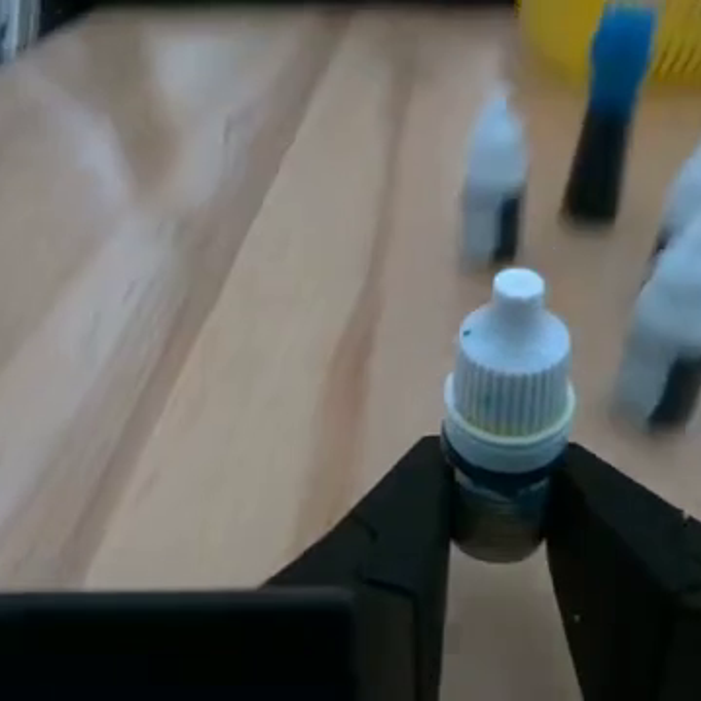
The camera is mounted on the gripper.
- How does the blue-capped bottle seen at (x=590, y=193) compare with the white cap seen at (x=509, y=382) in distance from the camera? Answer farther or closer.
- farther
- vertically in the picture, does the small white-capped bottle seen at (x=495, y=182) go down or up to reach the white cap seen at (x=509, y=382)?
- down
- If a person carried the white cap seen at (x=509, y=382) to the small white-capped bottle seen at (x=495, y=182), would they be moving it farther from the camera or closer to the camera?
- farther
